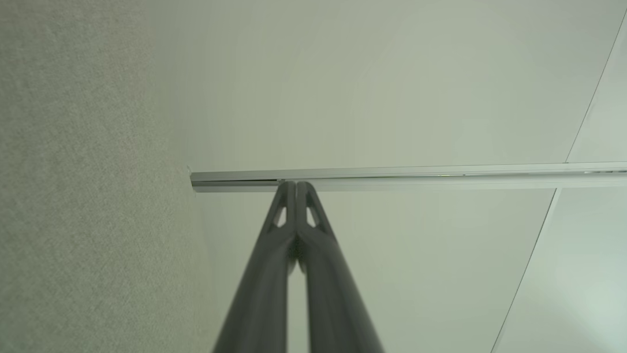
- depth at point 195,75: 64.1 cm.
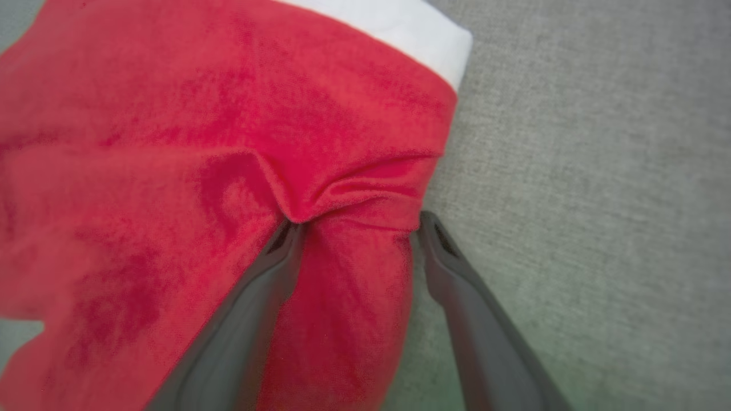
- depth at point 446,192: 10.1 cm.
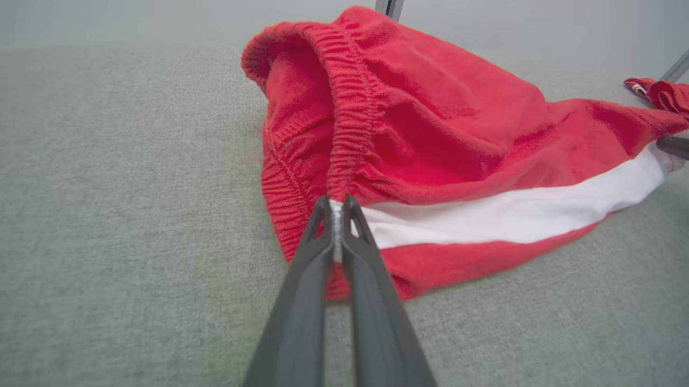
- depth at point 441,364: 11.3 cm.
